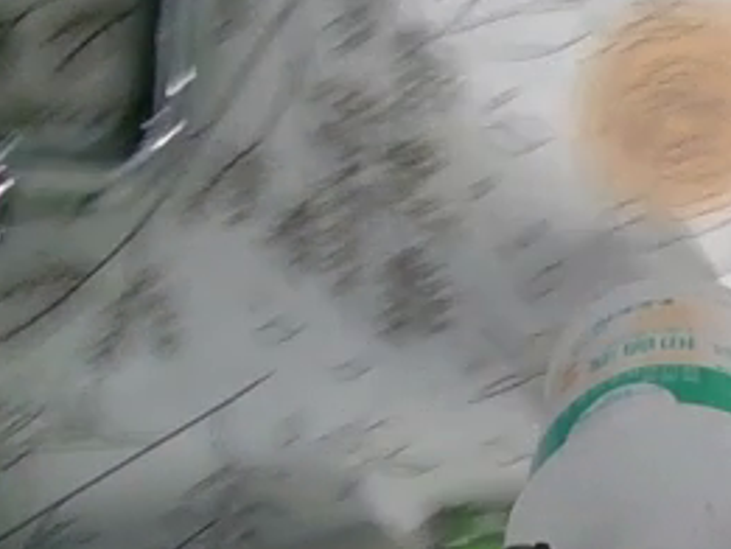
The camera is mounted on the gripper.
What's the camera's distance to point (12, 527)? Roughly is fine.
0.25 m.
What is the distance between the camera and point (63, 43)? Roughly is fine.
0.22 m.
what is distance of point (163, 387) to the camera
Roughly is fine.
0.24 m.
Depth reading at point (71, 105)? Roughly is fine.
0.23 m.
Between point (9, 329) and point (63, 43), what's the distance? Roughly is fine.
0.05 m.
Camera distance of point (289, 9)? Roughly is fine.
0.22 m.
Say the depth of point (93, 278). Roughly is fine.
0.24 m.
